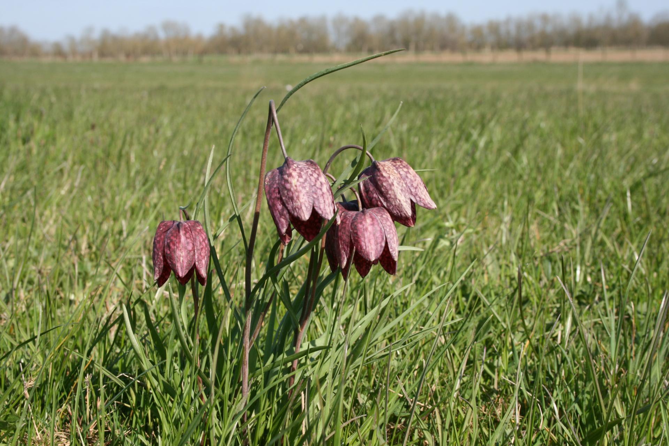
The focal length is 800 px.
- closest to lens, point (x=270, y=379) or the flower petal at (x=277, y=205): The flower petal at (x=277, y=205)
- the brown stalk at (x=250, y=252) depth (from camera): 38.6 centimetres
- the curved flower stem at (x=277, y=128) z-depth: 36.7 centimetres
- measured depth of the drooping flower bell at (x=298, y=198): 36.2 centimetres
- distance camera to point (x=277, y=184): 36.9 centimetres
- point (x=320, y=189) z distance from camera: 36.5 centimetres
